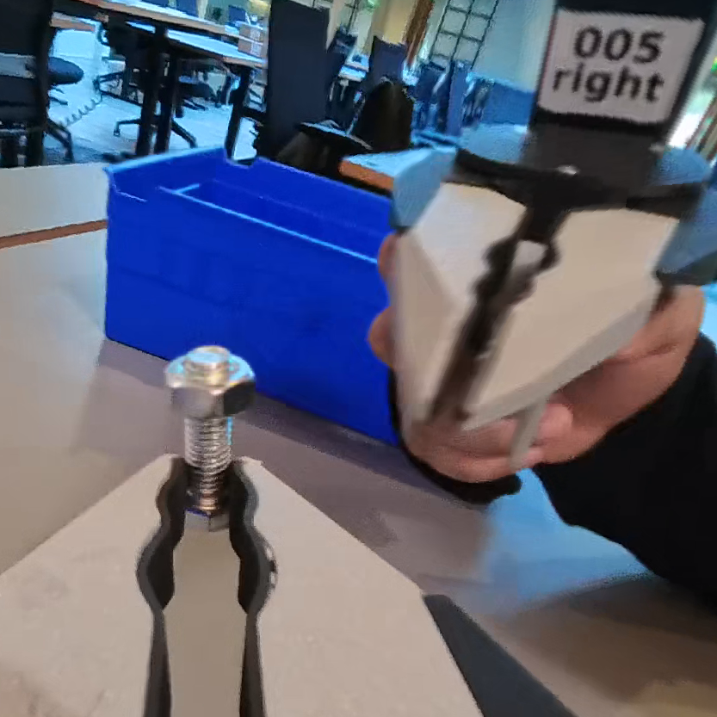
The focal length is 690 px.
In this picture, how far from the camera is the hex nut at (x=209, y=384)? 129 mm
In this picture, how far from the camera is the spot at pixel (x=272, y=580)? 93 mm
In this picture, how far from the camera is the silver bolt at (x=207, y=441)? 134 mm
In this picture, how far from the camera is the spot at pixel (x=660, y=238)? 206 mm
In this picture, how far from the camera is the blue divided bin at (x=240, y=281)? 416 mm
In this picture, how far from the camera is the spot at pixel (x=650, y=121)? 269 mm
